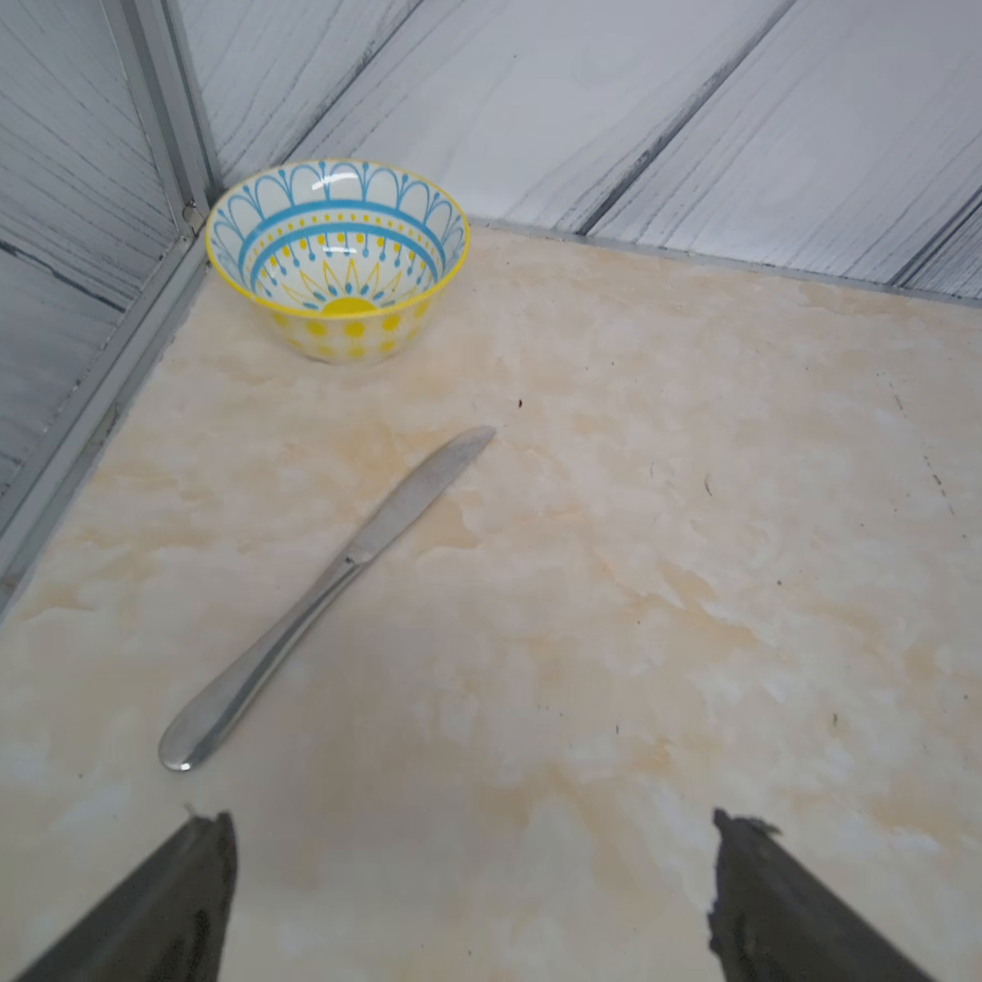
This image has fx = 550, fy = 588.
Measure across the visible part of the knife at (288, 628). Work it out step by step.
Real size ≈ 17.4 cm
Edges: (165, 766), (467, 430)
Apparent size = √((467 - 165)² + (766 - 430)²) = 452 px
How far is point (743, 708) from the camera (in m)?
0.209
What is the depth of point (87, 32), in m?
0.297
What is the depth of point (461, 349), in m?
0.297
